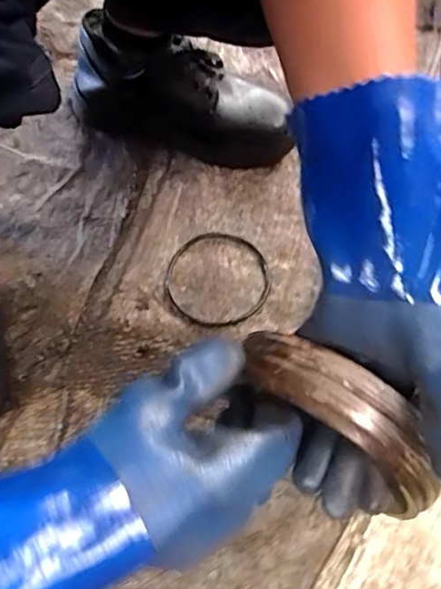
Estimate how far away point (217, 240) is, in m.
0.572
